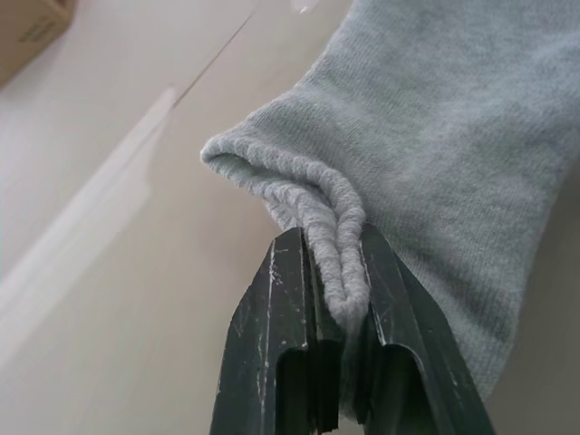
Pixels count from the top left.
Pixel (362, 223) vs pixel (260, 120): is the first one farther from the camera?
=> no
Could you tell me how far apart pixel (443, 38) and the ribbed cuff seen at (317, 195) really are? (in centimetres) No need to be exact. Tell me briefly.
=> Pixel (443, 38) and the ribbed cuff seen at (317, 195) sit about 8 cm from each other.
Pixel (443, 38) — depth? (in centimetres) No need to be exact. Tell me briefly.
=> The z-distance from the camera to pixel (443, 38) is 12 cm.
